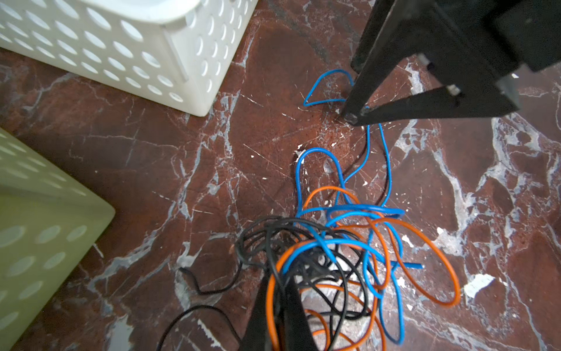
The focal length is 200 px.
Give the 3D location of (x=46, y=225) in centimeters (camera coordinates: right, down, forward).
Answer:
(-10.4, 2.1, 8.7)

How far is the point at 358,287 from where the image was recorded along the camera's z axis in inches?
5.31

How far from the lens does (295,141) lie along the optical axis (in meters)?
0.16

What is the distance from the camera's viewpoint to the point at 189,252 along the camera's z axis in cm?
13.1

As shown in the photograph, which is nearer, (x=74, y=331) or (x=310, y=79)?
(x=74, y=331)

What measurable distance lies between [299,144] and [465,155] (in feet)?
0.48

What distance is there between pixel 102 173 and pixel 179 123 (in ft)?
0.20

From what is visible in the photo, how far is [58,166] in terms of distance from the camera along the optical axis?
0.14m

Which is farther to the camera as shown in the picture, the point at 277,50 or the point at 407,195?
the point at 277,50

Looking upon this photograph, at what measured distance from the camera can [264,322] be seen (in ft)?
0.21

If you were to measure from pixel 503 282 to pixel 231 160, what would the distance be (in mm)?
222

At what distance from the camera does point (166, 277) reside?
126 millimetres

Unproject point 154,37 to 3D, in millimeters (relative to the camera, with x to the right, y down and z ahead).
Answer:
(-53, -54, 83)

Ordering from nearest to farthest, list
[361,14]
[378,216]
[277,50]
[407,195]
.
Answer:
[378,216] < [407,195] < [277,50] < [361,14]

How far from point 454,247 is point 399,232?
45mm

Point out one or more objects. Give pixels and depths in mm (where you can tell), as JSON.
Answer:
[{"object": "cables", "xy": [334, 258]}, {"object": "white basket", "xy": [121, 45], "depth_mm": 96}]

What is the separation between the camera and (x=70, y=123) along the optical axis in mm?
143

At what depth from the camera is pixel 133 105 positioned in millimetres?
151
